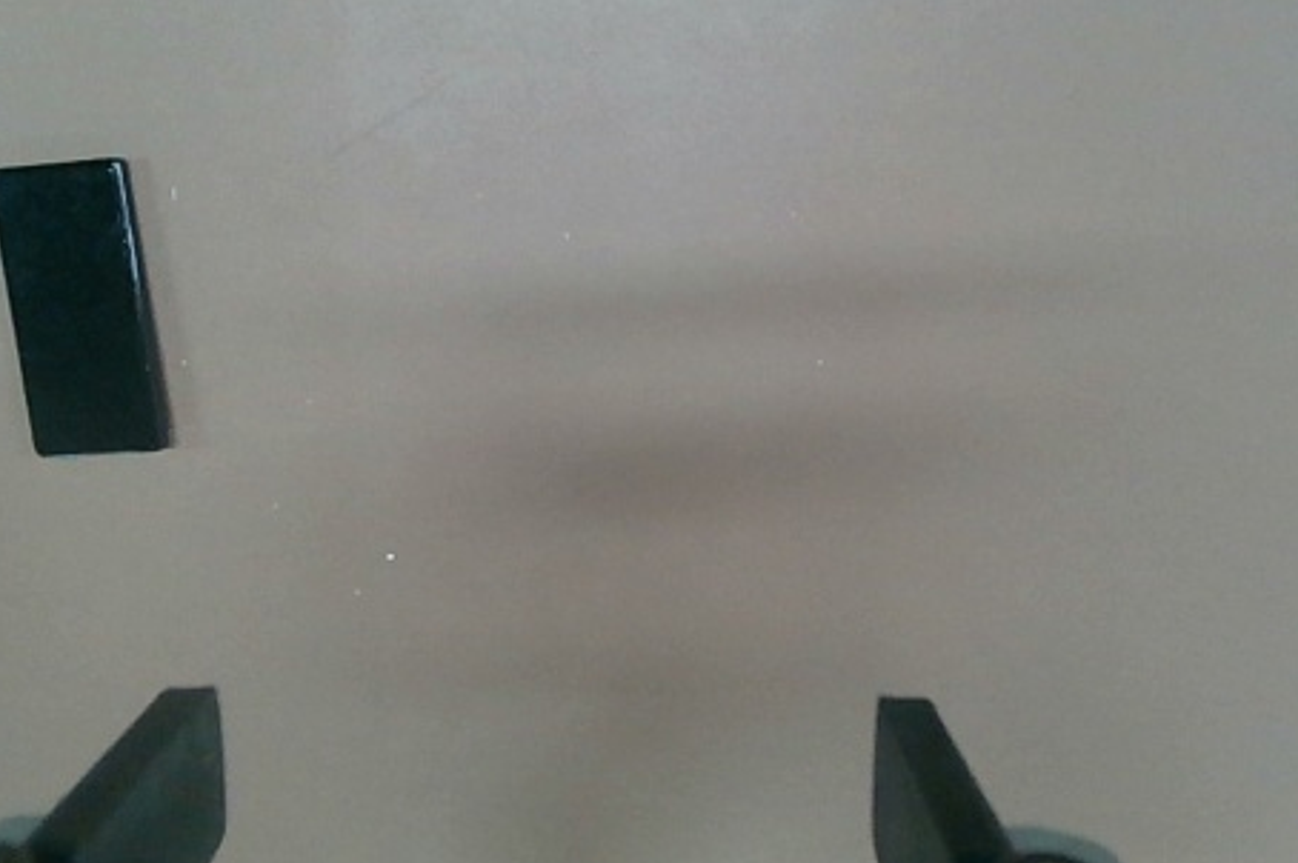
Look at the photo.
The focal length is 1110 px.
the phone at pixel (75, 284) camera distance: 58.5 cm
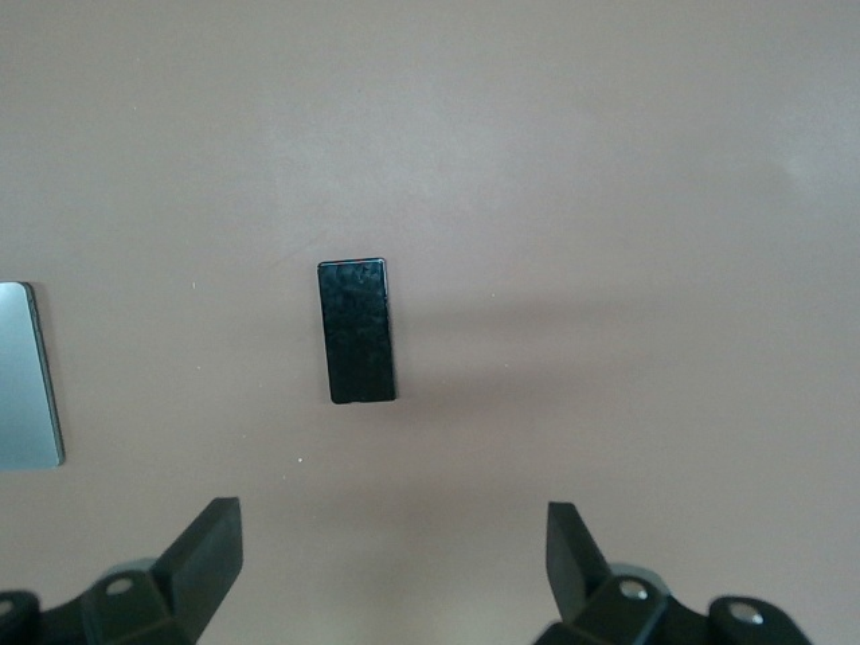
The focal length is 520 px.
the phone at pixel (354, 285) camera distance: 55.7 cm
